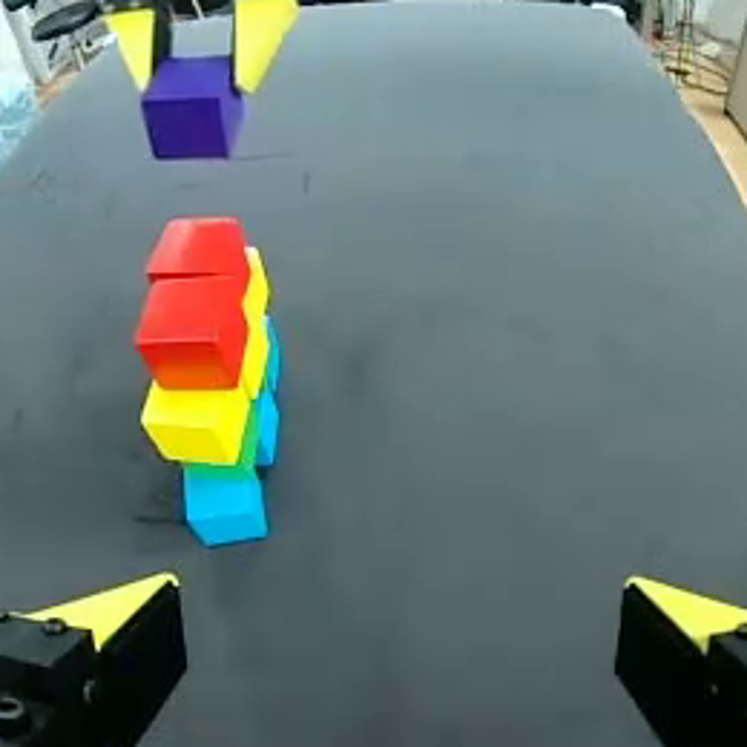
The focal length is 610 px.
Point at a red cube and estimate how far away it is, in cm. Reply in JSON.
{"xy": [193, 326], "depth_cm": 19.5}
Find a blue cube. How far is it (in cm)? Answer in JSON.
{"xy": [228, 509], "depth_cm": 24.9}
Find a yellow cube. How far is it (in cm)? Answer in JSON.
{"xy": [193, 426], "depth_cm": 20.6}
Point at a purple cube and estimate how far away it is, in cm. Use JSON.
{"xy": [188, 107], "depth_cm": 19.0}
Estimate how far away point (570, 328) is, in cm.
33.9
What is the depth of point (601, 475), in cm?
28.3
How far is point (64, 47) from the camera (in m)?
2.156
